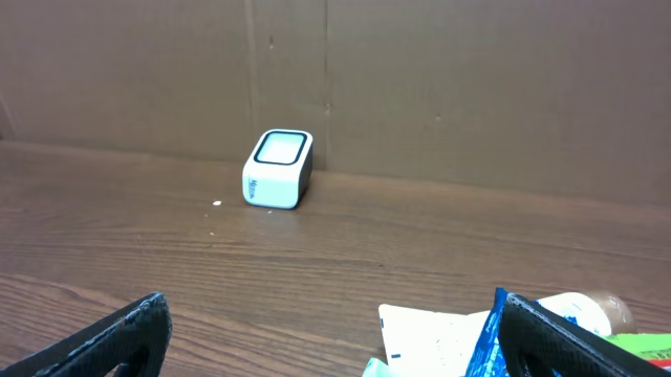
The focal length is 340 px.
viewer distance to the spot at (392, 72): 0.561 meters
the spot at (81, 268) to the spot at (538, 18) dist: 0.684 meters
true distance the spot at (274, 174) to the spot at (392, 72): 0.258 meters
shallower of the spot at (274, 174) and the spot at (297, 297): The spot at (297, 297)
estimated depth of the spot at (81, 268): 0.391 meters
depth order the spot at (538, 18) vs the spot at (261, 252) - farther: The spot at (538, 18)
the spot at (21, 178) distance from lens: 0.619 meters
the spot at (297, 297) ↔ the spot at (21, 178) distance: 0.613 meters
